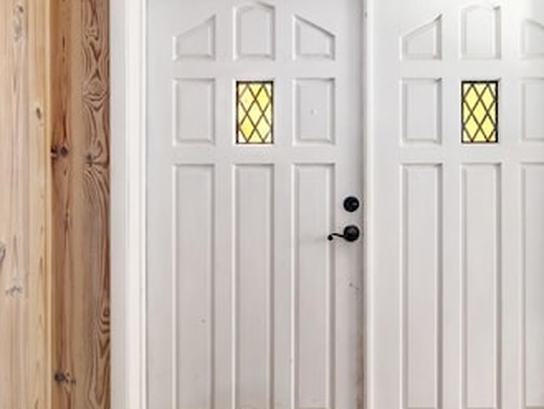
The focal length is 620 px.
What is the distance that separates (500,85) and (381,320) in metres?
1.07

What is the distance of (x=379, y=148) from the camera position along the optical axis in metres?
2.44

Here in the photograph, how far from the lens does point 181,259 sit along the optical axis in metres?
2.57

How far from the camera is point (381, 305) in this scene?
2.46 meters

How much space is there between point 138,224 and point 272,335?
688 mm

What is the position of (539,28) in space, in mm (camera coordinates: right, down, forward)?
(1080, -710, 2347)

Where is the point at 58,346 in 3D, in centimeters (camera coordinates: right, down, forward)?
(-80, 55, 255)

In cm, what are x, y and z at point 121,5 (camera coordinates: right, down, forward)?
(-56, -76, 244)

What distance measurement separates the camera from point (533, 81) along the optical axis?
2.35 meters

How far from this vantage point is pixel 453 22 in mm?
2395

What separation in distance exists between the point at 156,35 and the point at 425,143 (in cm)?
117

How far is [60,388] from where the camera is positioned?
255 cm

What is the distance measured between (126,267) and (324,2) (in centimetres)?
130

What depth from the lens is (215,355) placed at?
2561 millimetres

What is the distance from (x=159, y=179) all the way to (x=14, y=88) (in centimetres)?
60

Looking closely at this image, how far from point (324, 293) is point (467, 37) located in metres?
1.19

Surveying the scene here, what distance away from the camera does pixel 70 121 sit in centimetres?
251

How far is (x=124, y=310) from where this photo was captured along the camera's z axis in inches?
97.6
